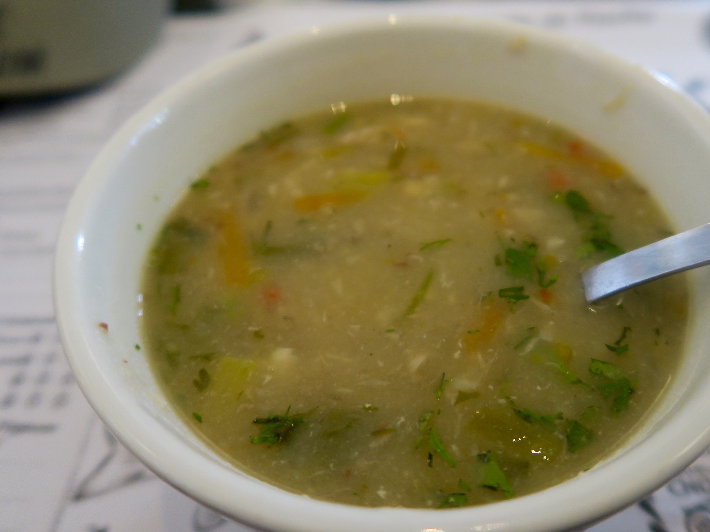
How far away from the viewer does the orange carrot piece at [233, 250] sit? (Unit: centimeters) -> 15.5
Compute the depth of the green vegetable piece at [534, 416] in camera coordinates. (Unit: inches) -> 5.1
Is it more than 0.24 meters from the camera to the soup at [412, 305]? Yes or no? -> no
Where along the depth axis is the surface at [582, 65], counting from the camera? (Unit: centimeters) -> 16.3
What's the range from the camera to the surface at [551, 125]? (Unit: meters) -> 0.176
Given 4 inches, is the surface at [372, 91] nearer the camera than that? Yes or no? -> no
